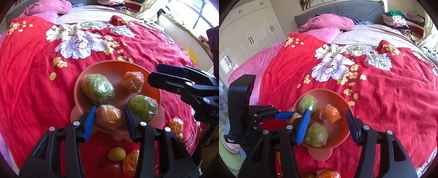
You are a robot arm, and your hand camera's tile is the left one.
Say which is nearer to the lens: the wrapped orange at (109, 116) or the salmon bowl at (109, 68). the wrapped orange
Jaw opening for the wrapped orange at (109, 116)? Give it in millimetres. about 37 mm
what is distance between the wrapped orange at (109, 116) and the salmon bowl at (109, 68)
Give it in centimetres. about 9.8 cm
